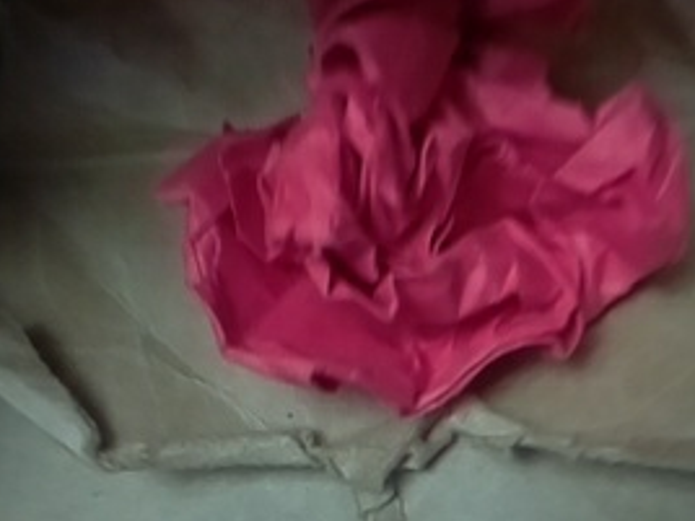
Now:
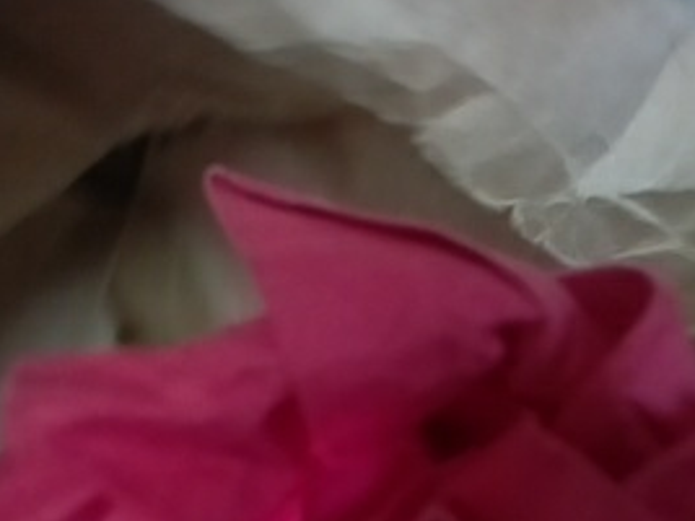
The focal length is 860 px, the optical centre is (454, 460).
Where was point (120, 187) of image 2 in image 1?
out of view
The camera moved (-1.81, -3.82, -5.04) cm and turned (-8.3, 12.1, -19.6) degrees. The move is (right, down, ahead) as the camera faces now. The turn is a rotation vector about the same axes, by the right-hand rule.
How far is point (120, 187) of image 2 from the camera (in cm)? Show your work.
Match in image 1: out of view, so can't triangulate
Depth by eye ≈ 15.3 cm
